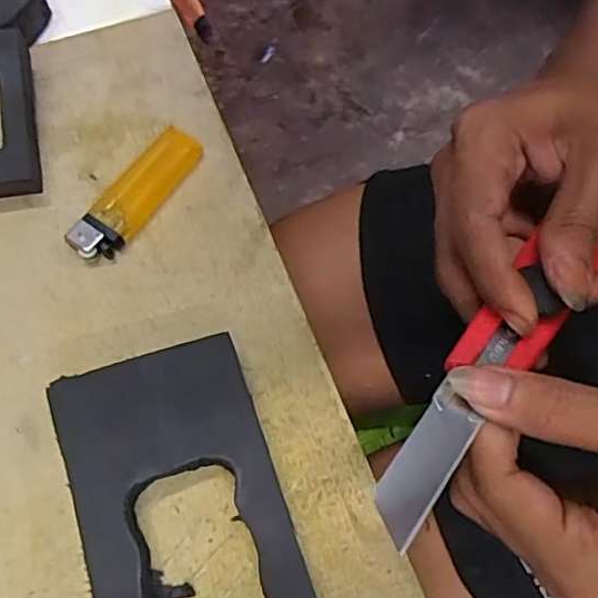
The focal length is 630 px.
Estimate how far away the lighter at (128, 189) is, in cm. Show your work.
Endpoints: (191, 137), (81, 257)
True size ≈ 8.1 cm
Apparent size = √((191 - 81)² + (257 - 137)²) = 163 px
Depth = focal length · true size / apparent size = 630 · 8.1 / 163 = 31.3 cm
